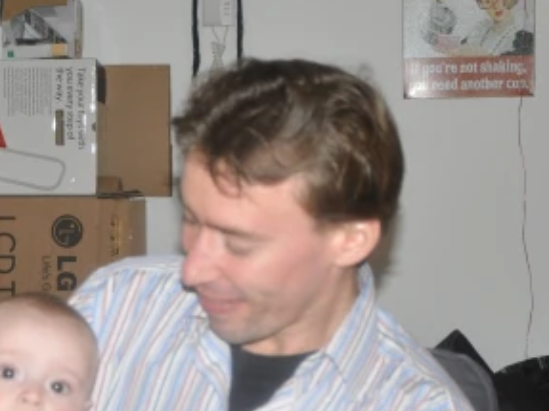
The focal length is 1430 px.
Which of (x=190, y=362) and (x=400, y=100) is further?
(x=400, y=100)

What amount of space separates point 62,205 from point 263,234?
8.07ft

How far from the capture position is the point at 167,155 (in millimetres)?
4273

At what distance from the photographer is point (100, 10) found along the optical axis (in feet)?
14.2

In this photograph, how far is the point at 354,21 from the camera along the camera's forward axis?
14.2ft

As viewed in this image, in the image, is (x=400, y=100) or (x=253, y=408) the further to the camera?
(x=400, y=100)

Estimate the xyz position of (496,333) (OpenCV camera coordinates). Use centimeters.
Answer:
(67, 39, 436)

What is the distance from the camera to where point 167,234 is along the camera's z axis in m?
4.29

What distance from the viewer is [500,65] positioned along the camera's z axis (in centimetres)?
435

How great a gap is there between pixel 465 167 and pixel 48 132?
4.15ft

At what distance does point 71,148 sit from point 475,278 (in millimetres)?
1291

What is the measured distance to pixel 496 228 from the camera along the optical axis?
14.3ft

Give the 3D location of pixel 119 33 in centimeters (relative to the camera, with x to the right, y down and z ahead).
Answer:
(-47, -52, 432)

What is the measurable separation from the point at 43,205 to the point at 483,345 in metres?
1.42

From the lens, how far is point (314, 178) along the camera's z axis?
150 cm

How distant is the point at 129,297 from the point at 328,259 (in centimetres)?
29

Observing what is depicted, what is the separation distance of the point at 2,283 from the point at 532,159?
163cm

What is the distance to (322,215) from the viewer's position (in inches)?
59.6

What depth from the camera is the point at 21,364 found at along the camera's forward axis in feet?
5.21

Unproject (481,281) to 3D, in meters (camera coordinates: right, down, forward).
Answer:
(0.62, 0.23, 4.36)
